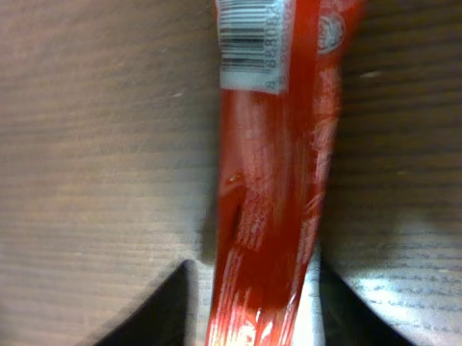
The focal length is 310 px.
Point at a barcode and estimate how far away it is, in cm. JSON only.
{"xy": [253, 19], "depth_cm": 7.0}
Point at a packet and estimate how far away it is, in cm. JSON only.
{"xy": [283, 37], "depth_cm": 6.9}
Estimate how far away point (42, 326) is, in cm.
13.8
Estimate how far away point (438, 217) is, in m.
0.083
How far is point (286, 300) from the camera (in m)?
0.088
